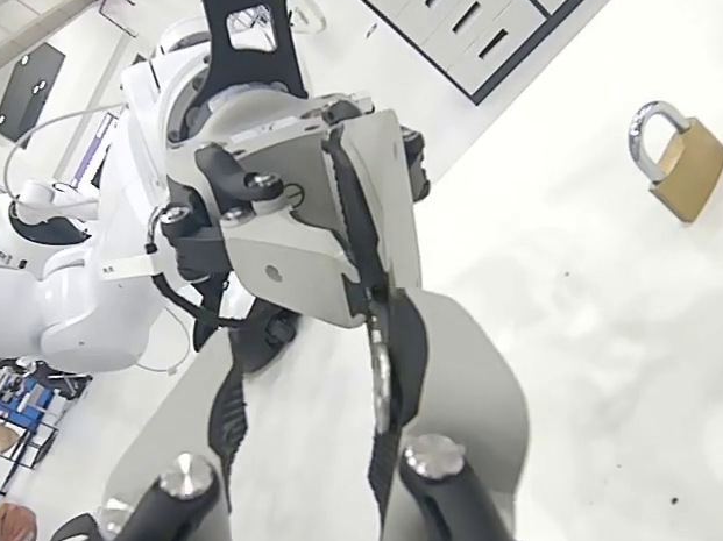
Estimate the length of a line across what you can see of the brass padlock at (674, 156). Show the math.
Physical span ≈ 4.2 cm
Edges: (650, 181), (705, 126)
Apparent span = sqrt((705 - 650)^2 + (181 - 126)^2) = 78 px
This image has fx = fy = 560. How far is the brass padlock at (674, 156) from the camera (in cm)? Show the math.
Distance = focal length * physical span / apparent span = 560 * 4.2 / 78 = 30.2 cm
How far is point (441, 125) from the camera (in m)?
2.283
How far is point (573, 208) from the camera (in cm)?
38.4
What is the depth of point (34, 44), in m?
5.237
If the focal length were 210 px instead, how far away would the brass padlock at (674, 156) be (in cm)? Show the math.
Distance = focal length * physical span / apparent span = 210 * 4.2 / 78 = 11.3 cm
